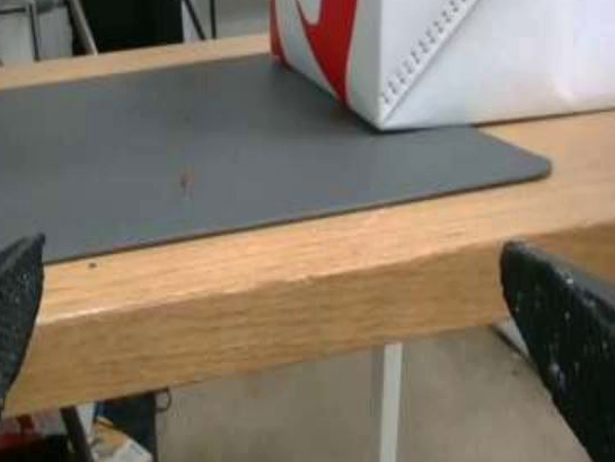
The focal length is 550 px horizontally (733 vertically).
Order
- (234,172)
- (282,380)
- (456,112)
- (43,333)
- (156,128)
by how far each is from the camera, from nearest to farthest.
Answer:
(43,333)
(234,172)
(456,112)
(156,128)
(282,380)

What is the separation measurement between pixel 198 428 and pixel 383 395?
619mm

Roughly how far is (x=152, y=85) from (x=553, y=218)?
1.142 feet

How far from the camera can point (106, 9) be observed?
99.84 inches

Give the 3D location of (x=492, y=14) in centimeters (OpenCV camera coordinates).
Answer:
(8.2, -7.3, 26.1)

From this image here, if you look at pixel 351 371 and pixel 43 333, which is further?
pixel 351 371

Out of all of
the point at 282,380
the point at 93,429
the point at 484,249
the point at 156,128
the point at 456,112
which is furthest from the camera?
the point at 282,380

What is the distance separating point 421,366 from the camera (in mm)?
1568

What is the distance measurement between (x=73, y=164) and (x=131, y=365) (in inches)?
5.58

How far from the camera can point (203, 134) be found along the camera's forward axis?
11.29 inches

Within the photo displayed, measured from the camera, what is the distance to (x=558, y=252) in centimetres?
16.6

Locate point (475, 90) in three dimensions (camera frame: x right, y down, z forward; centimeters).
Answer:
(7.6, -4.8, 26.6)

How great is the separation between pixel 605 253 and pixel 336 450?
1230 millimetres

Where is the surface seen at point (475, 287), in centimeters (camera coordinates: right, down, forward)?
(4.5, 1.2, 16.0)

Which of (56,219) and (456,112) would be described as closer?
(56,219)

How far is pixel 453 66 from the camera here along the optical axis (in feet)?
0.86

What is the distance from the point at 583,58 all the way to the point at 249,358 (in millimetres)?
207

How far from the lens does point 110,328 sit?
0.14 m

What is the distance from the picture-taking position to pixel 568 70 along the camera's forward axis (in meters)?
0.27

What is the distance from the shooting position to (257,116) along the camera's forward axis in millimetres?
314

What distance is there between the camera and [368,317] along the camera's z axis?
15.4 cm

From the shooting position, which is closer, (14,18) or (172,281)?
(172,281)

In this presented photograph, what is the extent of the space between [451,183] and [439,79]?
2.98 inches
